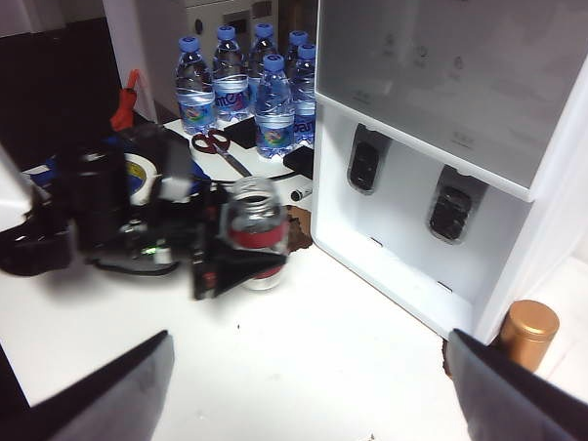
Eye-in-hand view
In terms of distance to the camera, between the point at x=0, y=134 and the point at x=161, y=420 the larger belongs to the point at x=0, y=134.
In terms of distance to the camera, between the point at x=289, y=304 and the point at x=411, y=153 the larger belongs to the point at x=289, y=304.
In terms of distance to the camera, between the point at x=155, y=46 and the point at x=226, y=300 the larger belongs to the point at x=155, y=46.
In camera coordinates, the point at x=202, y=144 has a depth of 80.3 cm.
